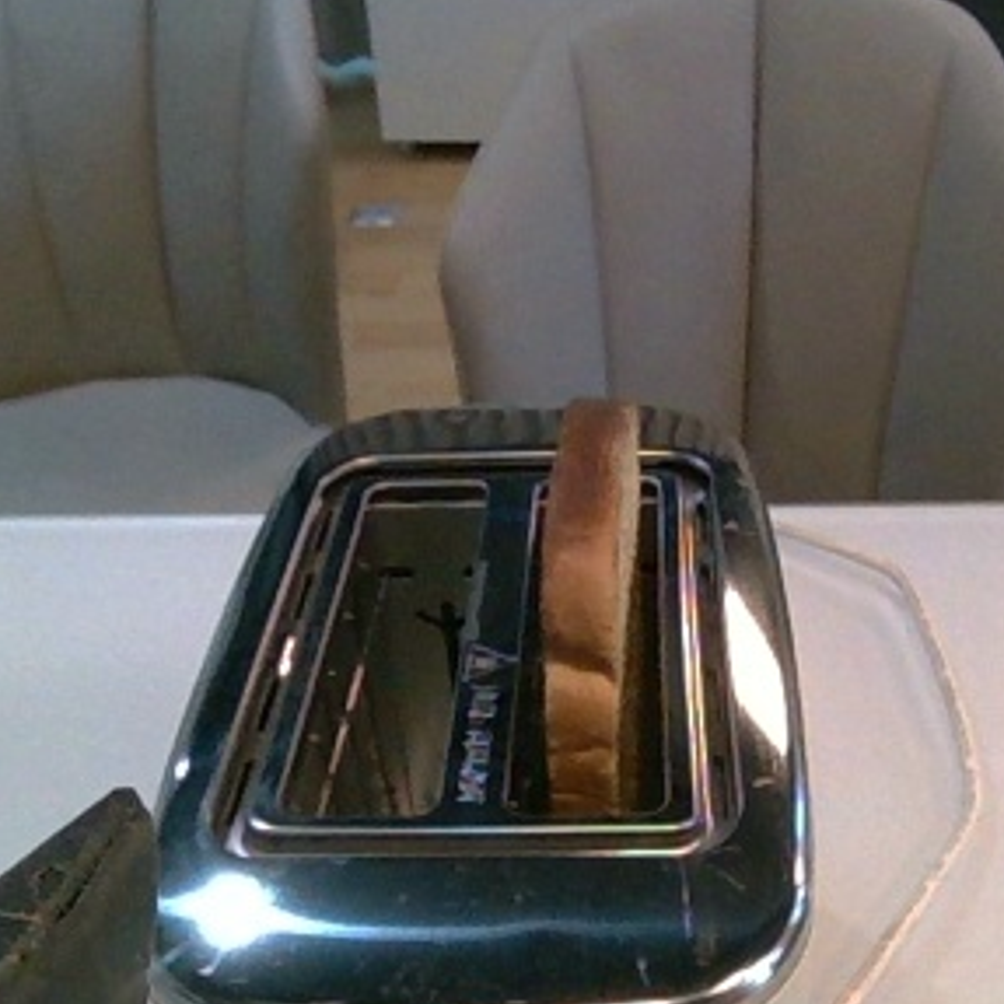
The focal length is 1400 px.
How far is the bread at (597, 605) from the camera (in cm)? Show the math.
True span ~ 2.2 cm
Edges: (541, 601), (631, 608)
Span in pixels = sqrt((631 - 541)**2 + (608 - 601)**2) = 90 px
Depth = focal length * true span / span in pixels = 1400 * 2.2 / 90 = 34.2 cm
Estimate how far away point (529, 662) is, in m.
0.358
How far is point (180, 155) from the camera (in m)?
1.400
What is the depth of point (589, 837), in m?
0.304
